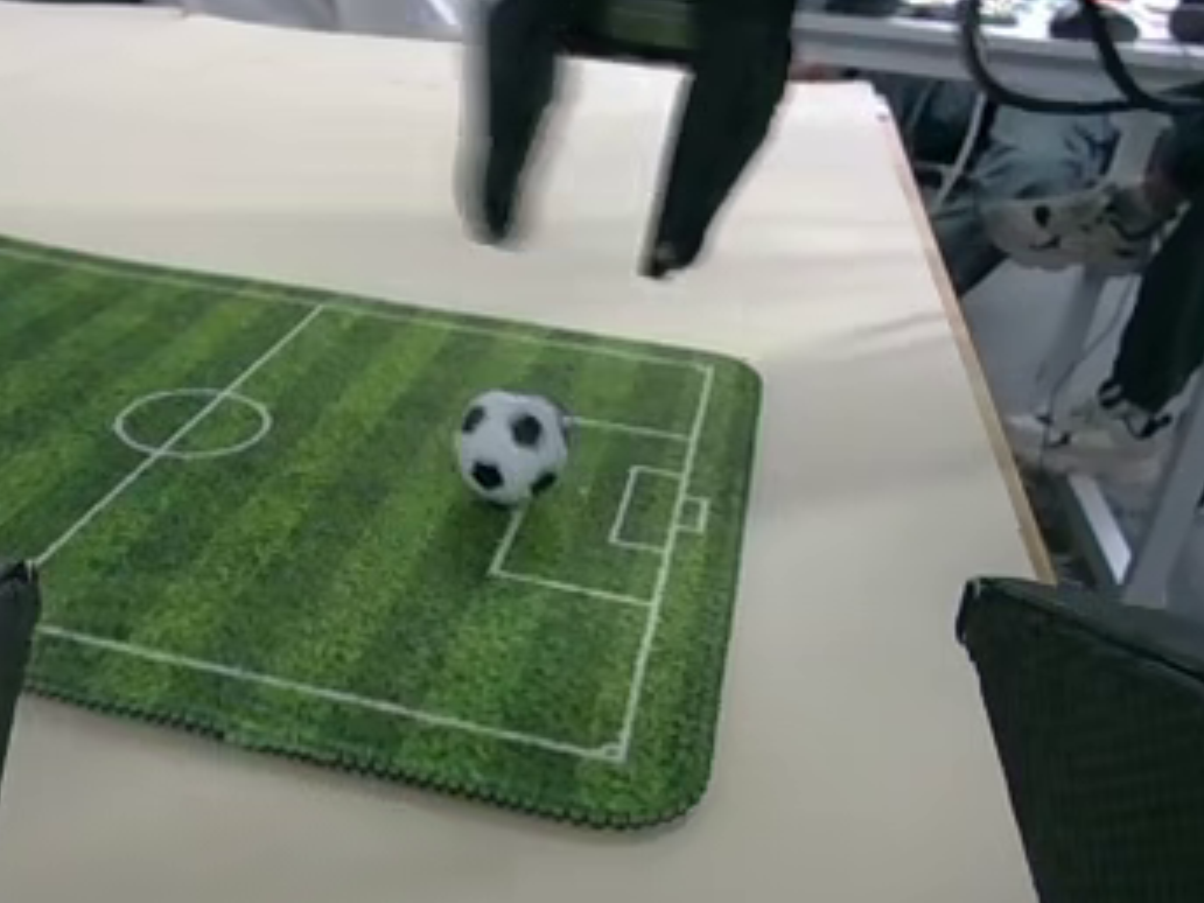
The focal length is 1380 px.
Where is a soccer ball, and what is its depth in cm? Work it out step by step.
Location: (512, 442)
Opposite edges: (456, 449), (568, 449)
Apparent span = 568 - 456 = 112 px
Actual span ~ 2.2 cm
Distance = focal length * actual span / apparent span = 1380 * 2.2 / 112 = 27.1 cm
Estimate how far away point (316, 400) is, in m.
0.308
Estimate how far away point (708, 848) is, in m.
0.185
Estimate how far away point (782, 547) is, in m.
0.264
